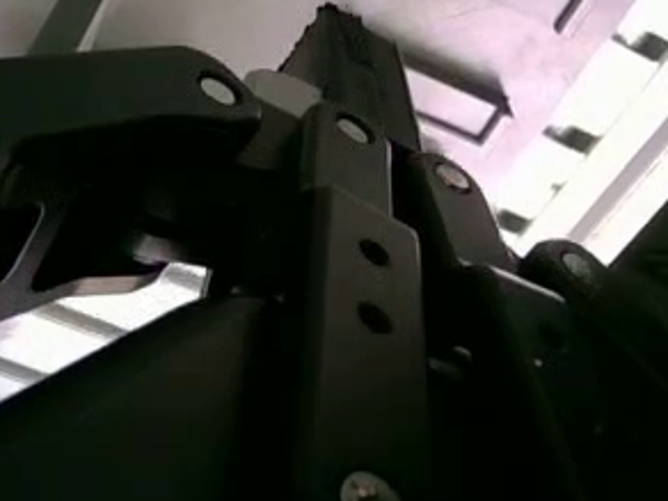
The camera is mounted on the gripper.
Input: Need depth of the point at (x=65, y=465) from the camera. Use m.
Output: 0.068 metres
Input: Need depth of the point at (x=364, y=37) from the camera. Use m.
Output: 0.161 metres
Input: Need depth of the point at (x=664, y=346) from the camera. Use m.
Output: 0.120 metres
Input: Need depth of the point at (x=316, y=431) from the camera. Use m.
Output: 0.073 metres
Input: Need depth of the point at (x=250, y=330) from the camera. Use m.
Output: 0.089 metres
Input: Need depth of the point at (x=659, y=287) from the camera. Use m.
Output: 1.331 metres
